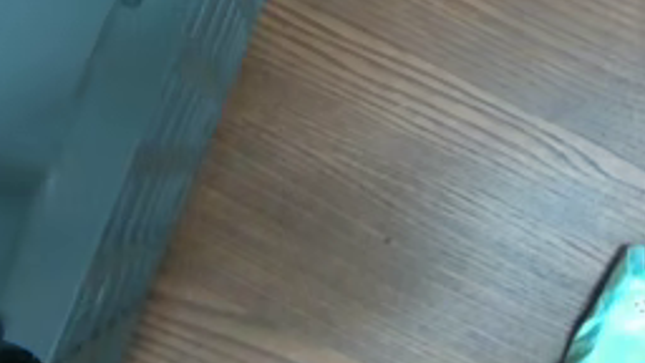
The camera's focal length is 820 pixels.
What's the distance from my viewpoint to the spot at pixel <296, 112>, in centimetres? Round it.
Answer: Around 45 centimetres.
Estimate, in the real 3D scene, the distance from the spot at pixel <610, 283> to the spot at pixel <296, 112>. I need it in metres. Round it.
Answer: They're about 0.19 metres apart.
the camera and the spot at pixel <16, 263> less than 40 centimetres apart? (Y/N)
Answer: Y
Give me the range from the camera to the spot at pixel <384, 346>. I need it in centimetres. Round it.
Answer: Depth: 45 centimetres.
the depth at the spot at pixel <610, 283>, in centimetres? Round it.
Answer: That's 43 centimetres.
